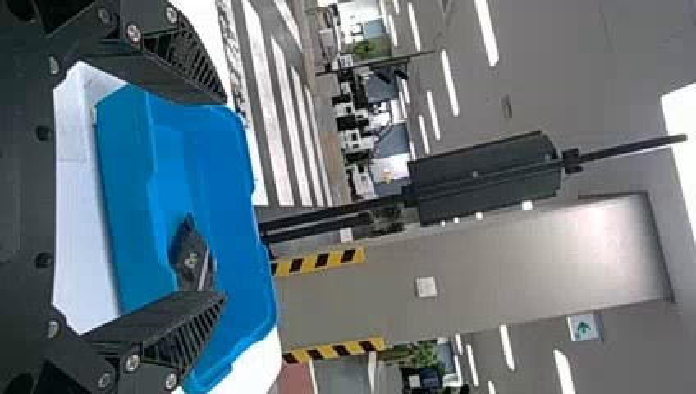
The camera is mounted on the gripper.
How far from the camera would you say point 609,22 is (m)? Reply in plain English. The depth is 2.39 m.
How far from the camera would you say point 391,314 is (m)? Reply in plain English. The depth is 2.47 m.
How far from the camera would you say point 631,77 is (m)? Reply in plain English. The depth is 2.28 m.
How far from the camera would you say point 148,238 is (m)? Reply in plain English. The depth is 0.31 m.
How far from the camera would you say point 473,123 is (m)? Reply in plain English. The depth is 6.05 m.
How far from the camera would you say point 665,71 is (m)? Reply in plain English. The depth is 2.01 m.
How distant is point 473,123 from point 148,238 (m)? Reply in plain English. Somewhere around 6.27 m.
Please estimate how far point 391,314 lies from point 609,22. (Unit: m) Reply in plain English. It comes to 2.48 m.
